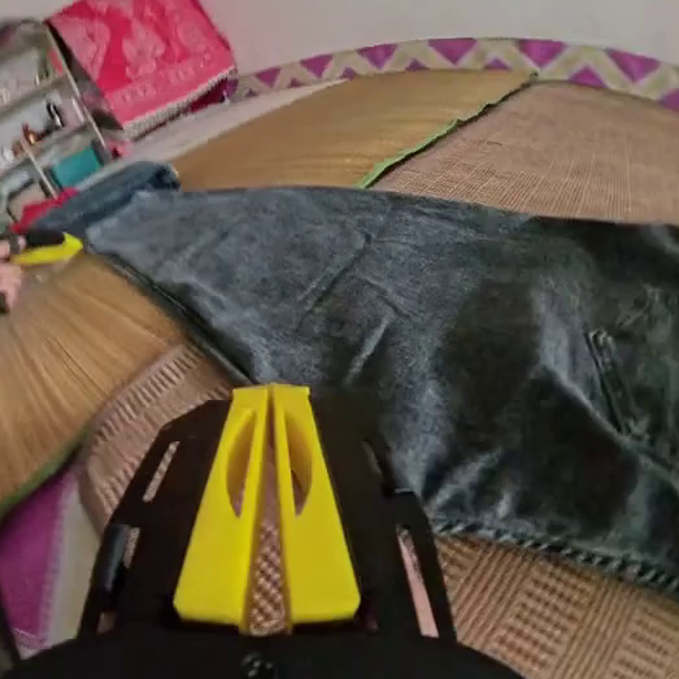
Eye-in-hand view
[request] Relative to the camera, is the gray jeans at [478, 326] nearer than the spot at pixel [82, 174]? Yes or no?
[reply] yes
